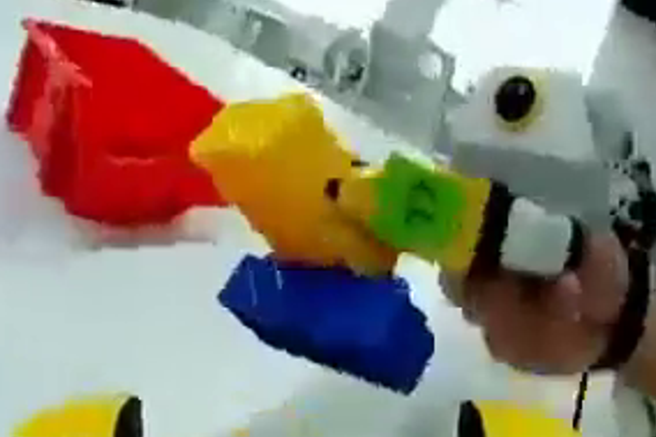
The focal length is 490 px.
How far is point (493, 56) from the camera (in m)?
4.35
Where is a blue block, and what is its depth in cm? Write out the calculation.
Position in the image: (354, 324)
Opposite edges: (313, 359), (344, 269)
Size in pixels = √((344 - 313)² + (359 - 269)²) = 95 px
Real size ≈ 2.5 cm
Depth = focal length × real size / size in pixels = 490 × 2.5 / 95 = 12.9 cm
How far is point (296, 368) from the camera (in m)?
0.24
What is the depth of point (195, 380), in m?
0.20
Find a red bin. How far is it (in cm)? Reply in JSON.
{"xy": [128, 165], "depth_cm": 26.0}
